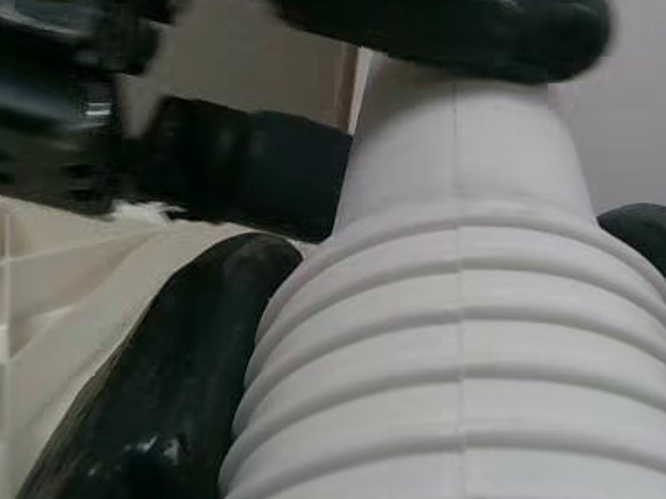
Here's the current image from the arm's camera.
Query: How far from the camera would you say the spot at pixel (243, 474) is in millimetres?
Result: 61
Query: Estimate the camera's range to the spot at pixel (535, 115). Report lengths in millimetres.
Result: 73
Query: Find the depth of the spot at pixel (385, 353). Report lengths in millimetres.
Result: 57
